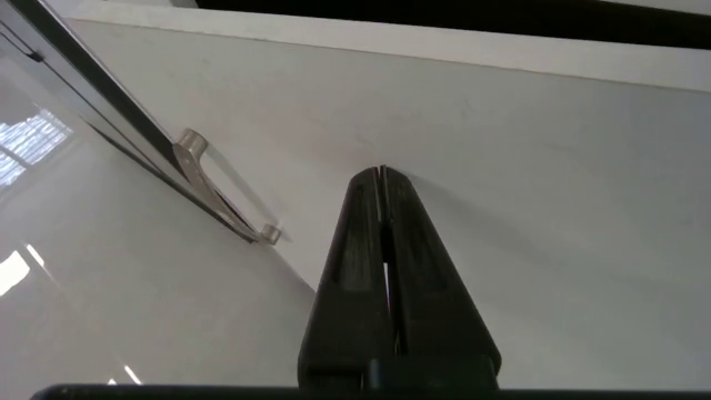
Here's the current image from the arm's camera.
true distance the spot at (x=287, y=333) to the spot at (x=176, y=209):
54.7 cm.
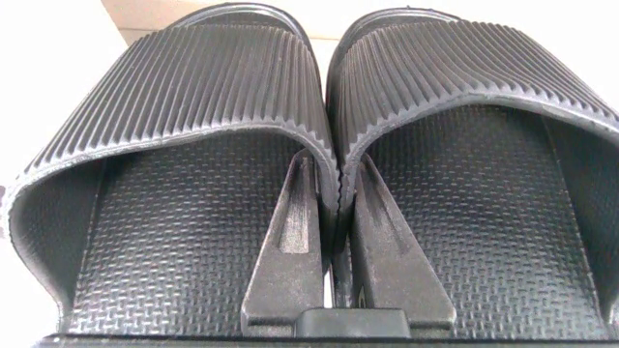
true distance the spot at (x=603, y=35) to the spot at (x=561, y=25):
6.7 cm.
